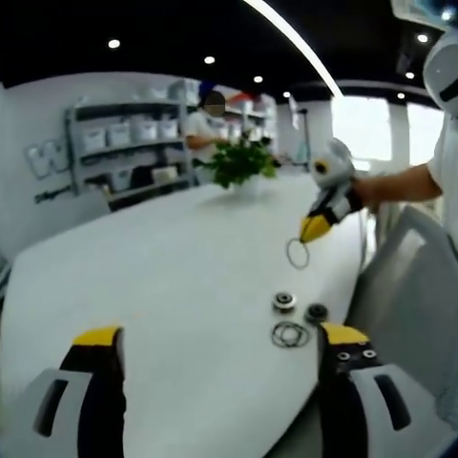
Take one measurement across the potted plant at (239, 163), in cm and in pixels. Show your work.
Real size ~ 27.6 cm
Endpoints: (221, 144), (258, 185)
Apparent size = sqrt((258 - 221)**2 + (185 - 144)**2) = 55 px
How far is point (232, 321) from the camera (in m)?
0.311
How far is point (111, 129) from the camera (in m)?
1.769
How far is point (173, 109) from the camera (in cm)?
240.5
